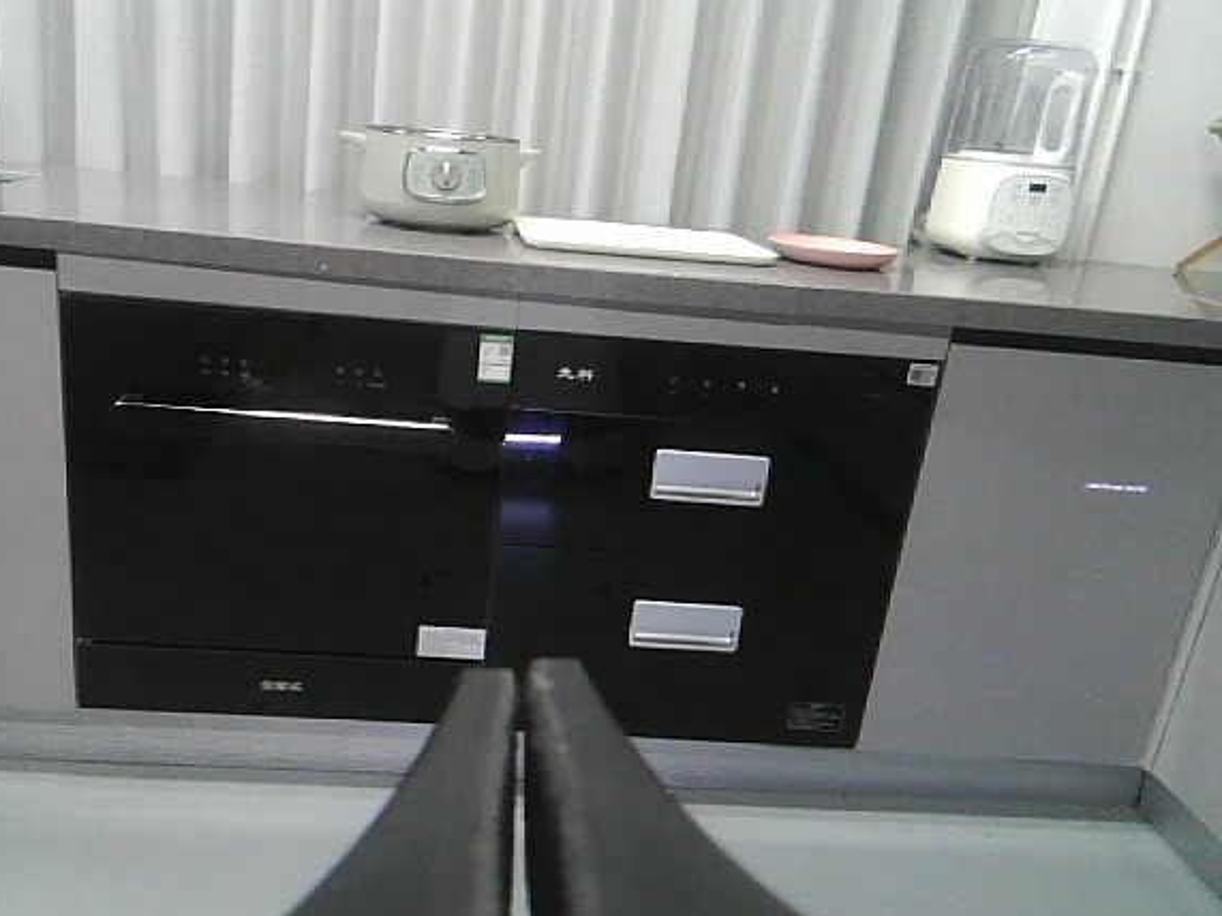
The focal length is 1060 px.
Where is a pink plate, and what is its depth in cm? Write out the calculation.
Pixel: (829, 251)
Edge pixels: (768, 244), (892, 259)
Size in pixels = sqrt((892 - 768)**2 + (259 - 244)**2) = 125 px
Real size ~ 17.7 cm
Distance from the camera = focal length * real size / size in pixels = 1060 * 17.7 / 125 = 150.1 cm
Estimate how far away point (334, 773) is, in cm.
162.0
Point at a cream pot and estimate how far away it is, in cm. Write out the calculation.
Pixel: (424, 176)
Edge pixels: (361, 171), (519, 186)
Size in pixels = sqrt((519 - 361)**2 + (186 - 171)**2) = 159 px
Real size ~ 23.1 cm
Distance from the camera = focal length * real size / size in pixels = 1060 * 23.1 / 159 = 154.0 cm
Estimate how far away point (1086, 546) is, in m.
1.536
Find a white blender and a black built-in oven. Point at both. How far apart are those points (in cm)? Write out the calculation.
White blender: pixel (1004, 180), depth ~ 175.7 cm
Black built-in oven: pixel (330, 508), depth ~ 145.9 cm
Difference across the image ~ 118.1 cm
Depth difference = 175.7 - 145.9 = 29.8 cm
Total distance = sqrt(difference across the image**2 + depth difference**2) = sqrt(118.1**2 + 29.8**2) = 121.8 cm
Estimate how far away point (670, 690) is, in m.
1.602
